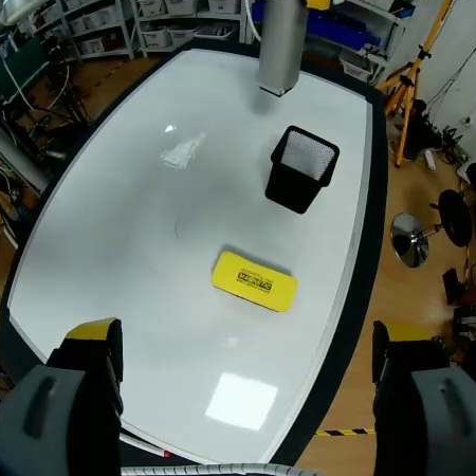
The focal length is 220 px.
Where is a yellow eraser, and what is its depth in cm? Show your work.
Pixel: (245, 279)
Opposite edges: (216, 266), (292, 298)
Apparent size = sqrt((292 - 216)^2 + (298 - 266)^2) = 82 px
True size: about 10.7 cm
Depth = focal length * true size / apparent size = 220 * 10.7 / 82 = 28.7 cm
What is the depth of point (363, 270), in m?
0.326
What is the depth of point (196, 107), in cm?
42.0
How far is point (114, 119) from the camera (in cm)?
40.6
